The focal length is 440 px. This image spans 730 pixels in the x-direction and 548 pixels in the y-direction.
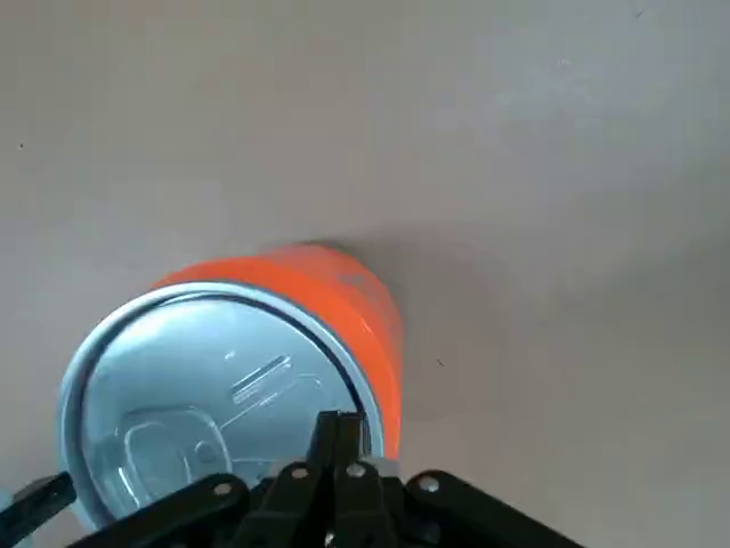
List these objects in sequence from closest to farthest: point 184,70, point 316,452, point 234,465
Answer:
point 316,452
point 234,465
point 184,70

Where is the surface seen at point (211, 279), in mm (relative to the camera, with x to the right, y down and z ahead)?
(-71, 1, 203)

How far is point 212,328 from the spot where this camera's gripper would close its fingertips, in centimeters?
8.4

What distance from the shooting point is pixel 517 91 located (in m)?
0.374

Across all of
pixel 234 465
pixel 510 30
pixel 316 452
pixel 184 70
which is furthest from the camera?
pixel 184 70

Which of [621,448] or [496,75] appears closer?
[496,75]

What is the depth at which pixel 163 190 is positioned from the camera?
1.347 ft

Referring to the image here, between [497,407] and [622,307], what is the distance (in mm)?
141

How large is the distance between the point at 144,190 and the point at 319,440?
1.204 ft

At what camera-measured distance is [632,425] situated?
0.397m

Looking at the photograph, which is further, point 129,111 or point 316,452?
point 129,111

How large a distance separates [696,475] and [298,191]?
17.45 inches

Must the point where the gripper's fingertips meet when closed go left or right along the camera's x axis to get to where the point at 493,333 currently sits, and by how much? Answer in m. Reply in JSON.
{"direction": "right", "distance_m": 0.123}

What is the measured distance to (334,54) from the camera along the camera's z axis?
15.12 inches

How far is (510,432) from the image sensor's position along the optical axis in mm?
408

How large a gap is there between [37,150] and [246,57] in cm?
22.2

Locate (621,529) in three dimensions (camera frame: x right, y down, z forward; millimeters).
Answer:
(238, 237, 409)

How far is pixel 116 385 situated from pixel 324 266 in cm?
13.8

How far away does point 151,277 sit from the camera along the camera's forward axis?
16.59 inches

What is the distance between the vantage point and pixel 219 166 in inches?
15.89

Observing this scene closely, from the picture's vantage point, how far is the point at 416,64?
0.379 metres

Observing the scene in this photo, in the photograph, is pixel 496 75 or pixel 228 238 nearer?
pixel 496 75

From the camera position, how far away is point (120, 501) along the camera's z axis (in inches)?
8.75

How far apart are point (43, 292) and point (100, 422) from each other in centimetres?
29.0

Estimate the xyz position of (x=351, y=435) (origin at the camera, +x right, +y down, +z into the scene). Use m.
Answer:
(-0.004, 0.048, 0.132)

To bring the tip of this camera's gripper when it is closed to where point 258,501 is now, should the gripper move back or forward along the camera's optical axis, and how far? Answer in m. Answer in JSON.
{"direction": "back", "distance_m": 0.054}

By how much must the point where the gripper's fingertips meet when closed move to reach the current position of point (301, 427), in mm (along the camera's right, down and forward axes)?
(-22, 17, 51)
